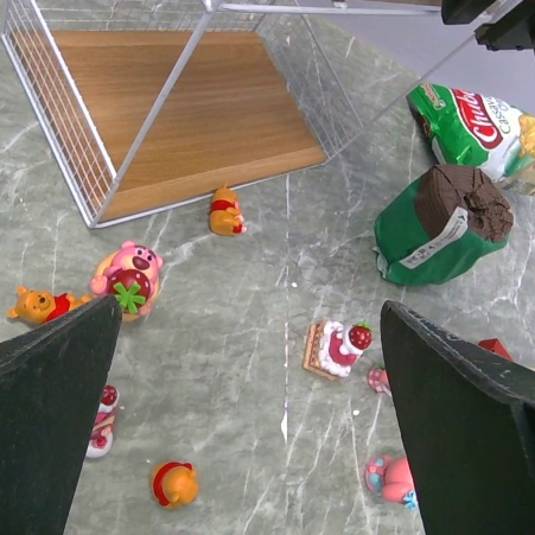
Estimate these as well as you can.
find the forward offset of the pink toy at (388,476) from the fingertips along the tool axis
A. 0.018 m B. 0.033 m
B
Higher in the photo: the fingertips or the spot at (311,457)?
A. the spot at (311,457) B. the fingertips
B
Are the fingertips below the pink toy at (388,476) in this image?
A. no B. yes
A
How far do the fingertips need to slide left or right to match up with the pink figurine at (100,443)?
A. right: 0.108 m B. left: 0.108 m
B
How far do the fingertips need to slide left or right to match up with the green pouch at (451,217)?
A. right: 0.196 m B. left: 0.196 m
A
